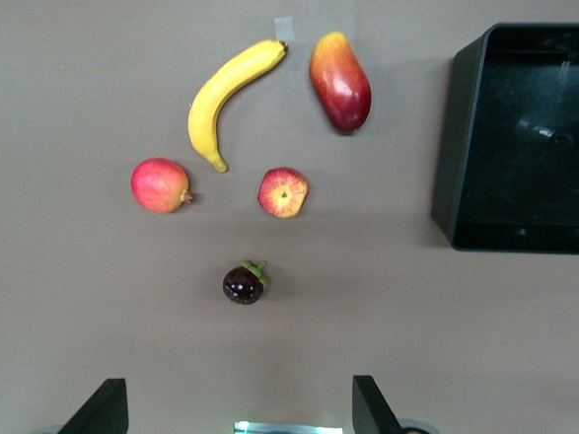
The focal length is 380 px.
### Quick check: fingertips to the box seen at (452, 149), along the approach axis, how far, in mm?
approximately 313 millimetres

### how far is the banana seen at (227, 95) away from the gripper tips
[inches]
approximately 16.7 inches

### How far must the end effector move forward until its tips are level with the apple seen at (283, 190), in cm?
approximately 34.8 centimetres

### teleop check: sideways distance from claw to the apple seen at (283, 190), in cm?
3.2 centimetres to the right

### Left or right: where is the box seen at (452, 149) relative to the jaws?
right

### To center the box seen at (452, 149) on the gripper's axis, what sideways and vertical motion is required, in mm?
236 millimetres to the right and 147 millimetres up

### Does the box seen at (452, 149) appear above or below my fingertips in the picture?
above

